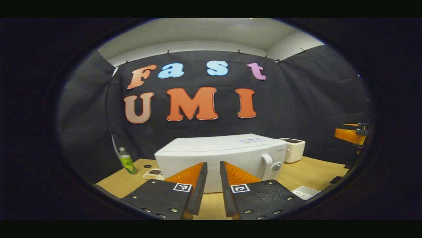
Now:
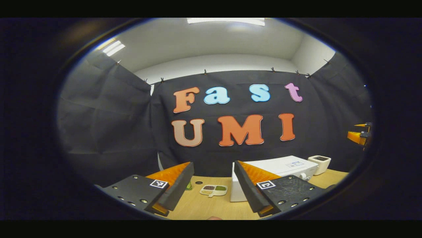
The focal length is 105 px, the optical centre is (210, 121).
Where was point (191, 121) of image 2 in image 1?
[141, 95]
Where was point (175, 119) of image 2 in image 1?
[127, 95]
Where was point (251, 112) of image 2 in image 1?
[204, 85]
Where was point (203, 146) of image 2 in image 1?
[152, 122]
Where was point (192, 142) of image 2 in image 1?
[140, 118]
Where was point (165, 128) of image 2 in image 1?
[119, 106]
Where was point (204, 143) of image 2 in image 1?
[152, 119]
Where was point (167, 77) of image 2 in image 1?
[132, 59]
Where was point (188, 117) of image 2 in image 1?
[139, 92]
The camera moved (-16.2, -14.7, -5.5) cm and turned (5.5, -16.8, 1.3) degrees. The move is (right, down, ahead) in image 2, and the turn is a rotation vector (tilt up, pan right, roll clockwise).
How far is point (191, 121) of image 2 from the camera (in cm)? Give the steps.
Same point in image 1: (141, 95)
Lens distortion: too large to triangulate
Depth ≈ 92.8 cm
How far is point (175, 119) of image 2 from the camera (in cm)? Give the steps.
Same point in image 1: (127, 95)
Lens distortion: too large to triangulate
Depth ≈ 99.8 cm
